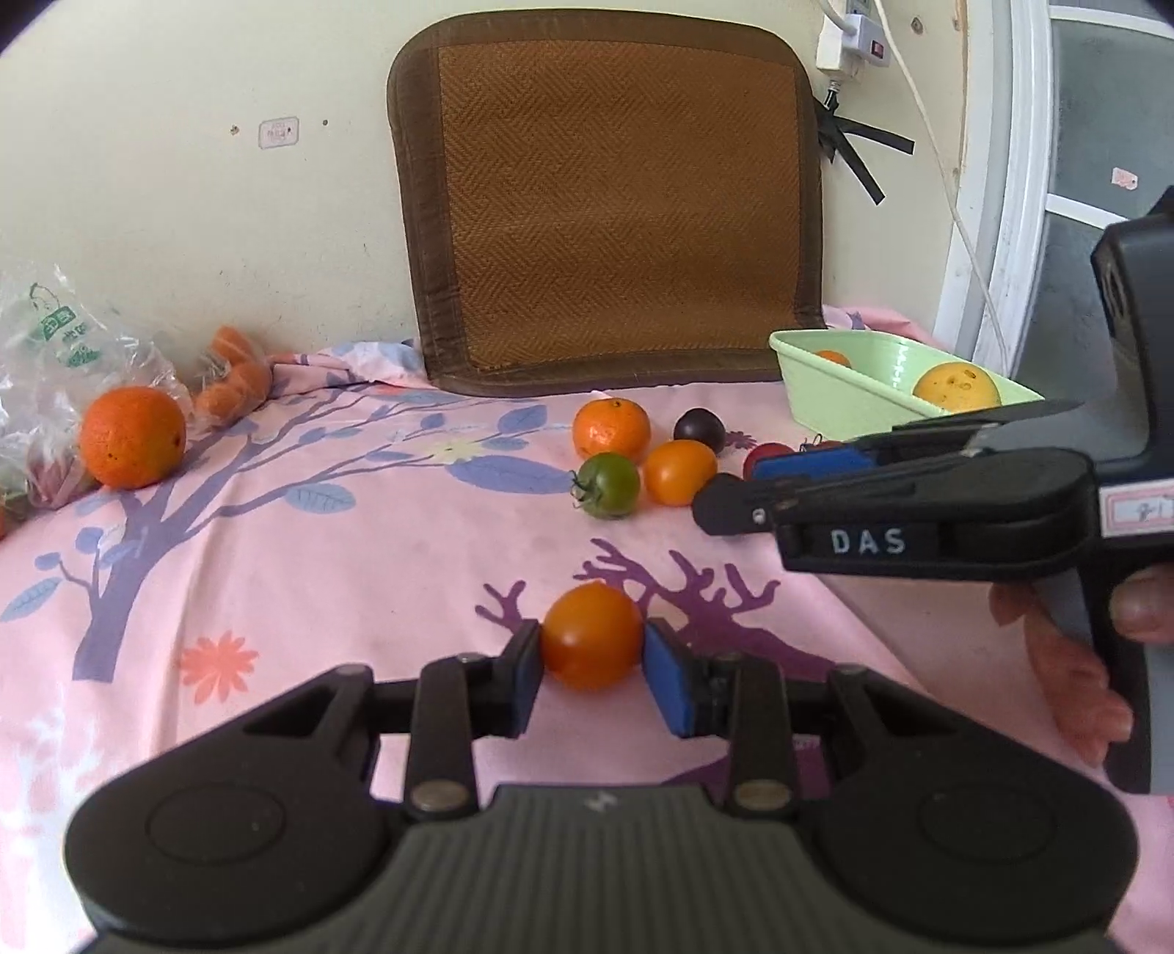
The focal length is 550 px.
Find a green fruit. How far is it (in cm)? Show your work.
Position in the image: (605, 485)
Opposite edges: (574, 479), (639, 492)
Size in pixels = sqrt((639 - 574)^2 + (492 - 479)^2) = 66 px
Actual size ≈ 2.8 cm
Distance = focal length * actual size / size in pixels = 550 * 2.8 / 66 = 23.3 cm
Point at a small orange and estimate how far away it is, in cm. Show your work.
Position in the image: (609, 425)
Opposite edges: (572, 427), (650, 430)
Size in pixels = sqrt((650 - 572)^2 + (430 - 427)^2) = 78 px
Actual size ≈ 3.9 cm
Distance = focal length * actual size / size in pixels = 550 * 3.9 / 78 = 27.5 cm
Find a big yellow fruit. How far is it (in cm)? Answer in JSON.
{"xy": [955, 385], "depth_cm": 28.6}
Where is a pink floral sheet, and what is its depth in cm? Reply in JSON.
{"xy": [389, 521], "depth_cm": 23.1}
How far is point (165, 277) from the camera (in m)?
0.319
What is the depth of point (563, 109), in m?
0.356
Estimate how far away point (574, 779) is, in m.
0.134
